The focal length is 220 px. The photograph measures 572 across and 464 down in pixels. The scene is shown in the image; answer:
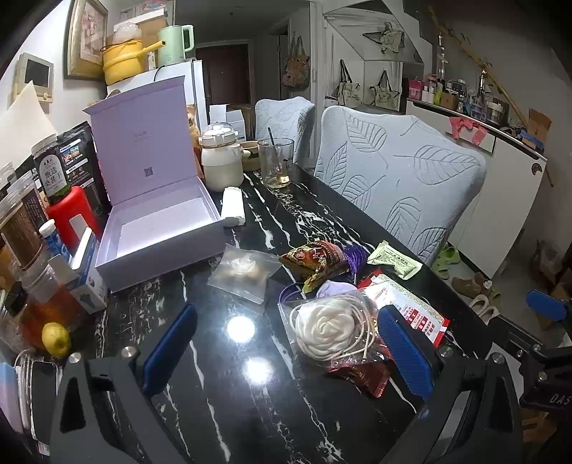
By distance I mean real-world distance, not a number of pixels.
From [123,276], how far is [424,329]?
0.423 m

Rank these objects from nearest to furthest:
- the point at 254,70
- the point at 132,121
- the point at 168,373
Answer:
1. the point at 168,373
2. the point at 132,121
3. the point at 254,70

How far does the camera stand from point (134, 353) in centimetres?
6.0

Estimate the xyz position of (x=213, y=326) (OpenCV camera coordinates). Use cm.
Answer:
(-8.6, 10.2, 24.1)

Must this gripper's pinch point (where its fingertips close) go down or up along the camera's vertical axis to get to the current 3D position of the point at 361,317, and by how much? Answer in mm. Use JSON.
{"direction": "down", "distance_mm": 44}

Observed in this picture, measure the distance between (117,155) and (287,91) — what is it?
8.243 feet

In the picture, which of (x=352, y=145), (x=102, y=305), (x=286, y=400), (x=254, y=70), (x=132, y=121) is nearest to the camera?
(x=286, y=400)

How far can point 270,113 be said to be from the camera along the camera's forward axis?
841 mm

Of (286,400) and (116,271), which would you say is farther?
(116,271)

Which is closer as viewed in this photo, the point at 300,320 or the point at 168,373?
the point at 168,373

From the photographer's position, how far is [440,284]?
27.5 centimetres

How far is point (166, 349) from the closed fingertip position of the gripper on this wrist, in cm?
7.7

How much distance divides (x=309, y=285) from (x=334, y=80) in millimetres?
2150

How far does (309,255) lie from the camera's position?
267mm

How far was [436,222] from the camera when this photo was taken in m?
0.328

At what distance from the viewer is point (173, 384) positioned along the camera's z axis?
0.178m

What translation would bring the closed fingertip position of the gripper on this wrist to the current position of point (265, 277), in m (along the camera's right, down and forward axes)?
(-0.025, 0.013, 0.157)

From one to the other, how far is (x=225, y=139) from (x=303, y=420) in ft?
1.642

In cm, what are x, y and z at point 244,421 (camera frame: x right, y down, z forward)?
(-3.9, 17.3, 15.5)

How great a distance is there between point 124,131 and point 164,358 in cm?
47.6

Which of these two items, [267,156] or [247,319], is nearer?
[247,319]

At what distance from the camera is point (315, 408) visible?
0.545ft

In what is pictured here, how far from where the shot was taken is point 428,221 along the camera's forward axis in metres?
0.344

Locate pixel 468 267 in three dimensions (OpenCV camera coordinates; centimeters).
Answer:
(137.3, 19.6, 120.2)

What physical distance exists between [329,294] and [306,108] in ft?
1.930

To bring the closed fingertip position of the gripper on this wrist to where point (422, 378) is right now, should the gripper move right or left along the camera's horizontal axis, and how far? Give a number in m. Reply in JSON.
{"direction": "right", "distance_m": 0.050}

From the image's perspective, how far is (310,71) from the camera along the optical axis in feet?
5.395
